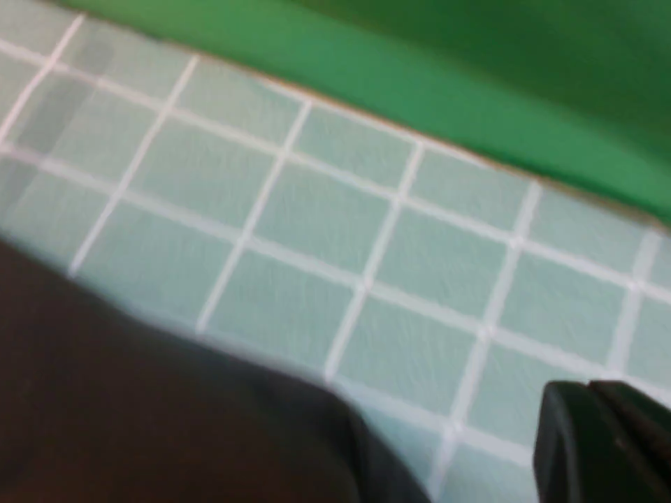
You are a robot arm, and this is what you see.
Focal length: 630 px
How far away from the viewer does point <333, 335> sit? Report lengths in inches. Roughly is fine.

9 inches

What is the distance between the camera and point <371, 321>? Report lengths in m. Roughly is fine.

0.22 meters

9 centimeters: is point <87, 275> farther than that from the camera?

yes

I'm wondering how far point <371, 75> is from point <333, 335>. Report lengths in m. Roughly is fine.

0.10 meters

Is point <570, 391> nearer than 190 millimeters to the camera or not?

yes

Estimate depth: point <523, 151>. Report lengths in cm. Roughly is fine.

24 centimeters

